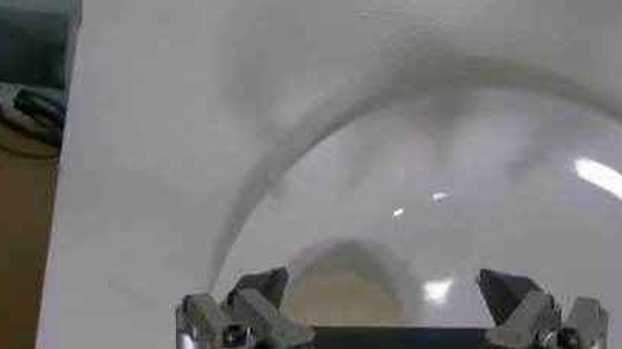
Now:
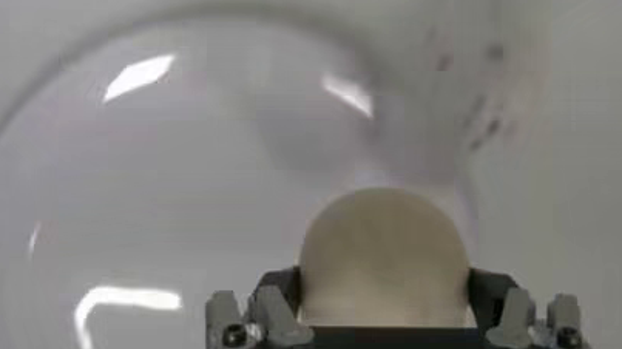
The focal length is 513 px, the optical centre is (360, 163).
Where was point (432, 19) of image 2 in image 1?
out of view
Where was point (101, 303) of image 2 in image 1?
out of view
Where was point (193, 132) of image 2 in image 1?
[445, 209]
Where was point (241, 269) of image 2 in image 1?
out of view
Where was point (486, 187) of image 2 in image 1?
out of view
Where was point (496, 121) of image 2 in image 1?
out of view
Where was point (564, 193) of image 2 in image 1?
out of view
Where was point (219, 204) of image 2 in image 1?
[464, 291]
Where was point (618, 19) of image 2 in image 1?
out of view
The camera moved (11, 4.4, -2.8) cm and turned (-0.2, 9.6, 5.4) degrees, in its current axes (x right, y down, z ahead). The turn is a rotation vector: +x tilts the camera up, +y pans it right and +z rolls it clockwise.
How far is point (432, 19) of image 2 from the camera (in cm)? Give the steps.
In image 1: out of view, so can't triangulate
Estimated depth ≈ 37.5 cm
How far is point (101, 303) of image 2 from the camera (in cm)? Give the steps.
In image 1: out of view, so can't triangulate
Estimated depth ≈ 32.3 cm
